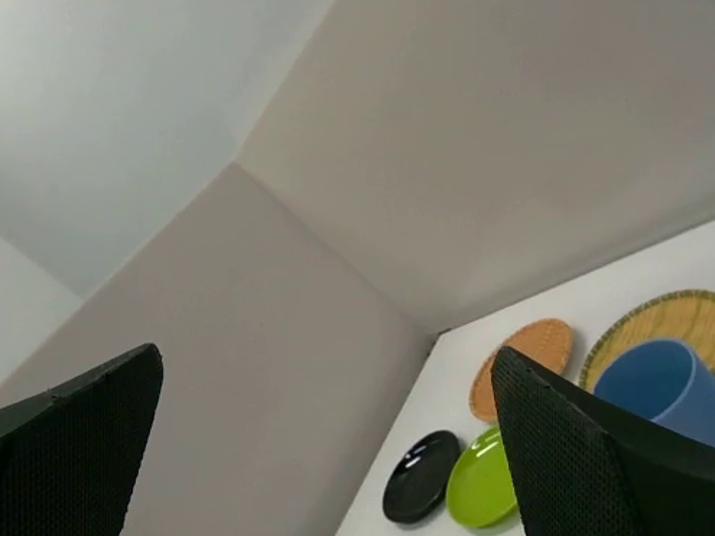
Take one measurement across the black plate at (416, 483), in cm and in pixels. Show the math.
Real size ≈ 14.5 cm
Opposite edges: (402, 523), (439, 431)
Size in the image = √((439 - 402)² + (523 - 431)²) = 99 px
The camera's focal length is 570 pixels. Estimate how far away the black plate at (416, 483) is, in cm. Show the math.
Distance from the camera = focal length · real size / size in the image = 570 · 14.5 / 99 = 83.5 cm
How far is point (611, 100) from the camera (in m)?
0.69
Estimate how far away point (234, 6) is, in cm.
86.7
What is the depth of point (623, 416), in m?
0.10
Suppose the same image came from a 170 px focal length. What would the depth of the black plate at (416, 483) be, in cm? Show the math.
Distance from the camera = focal length · real size / size in the image = 170 · 14.5 / 99 = 24.9 cm
